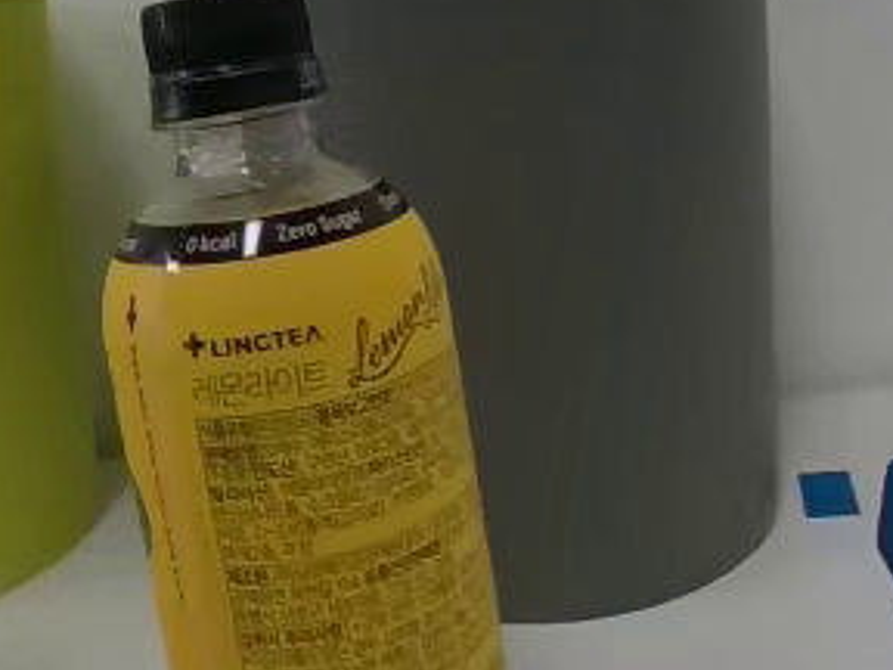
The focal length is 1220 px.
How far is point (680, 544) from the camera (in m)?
0.386
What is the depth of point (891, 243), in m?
0.530
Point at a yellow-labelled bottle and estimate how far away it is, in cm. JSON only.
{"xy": [333, 618], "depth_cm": 20.3}
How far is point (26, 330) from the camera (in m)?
0.476
